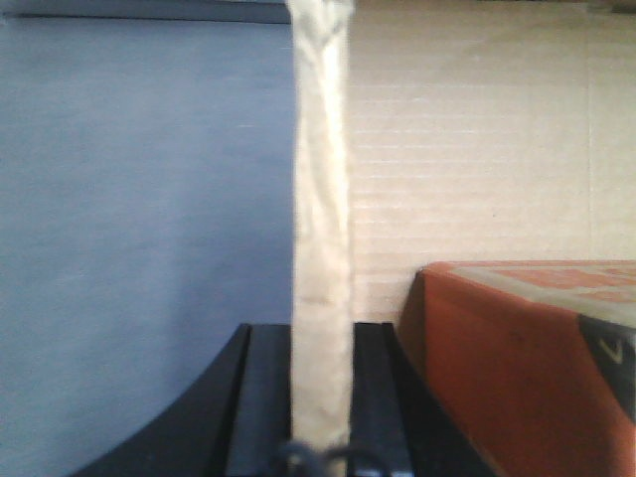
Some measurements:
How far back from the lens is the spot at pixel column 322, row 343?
About 79 millimeters.
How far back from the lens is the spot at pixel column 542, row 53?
About 262 millimeters.
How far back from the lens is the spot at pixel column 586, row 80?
About 265 millimeters.
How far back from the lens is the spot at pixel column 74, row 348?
About 478 millimeters.
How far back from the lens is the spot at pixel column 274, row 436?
About 78 millimeters.
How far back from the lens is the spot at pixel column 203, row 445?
About 68 millimeters.
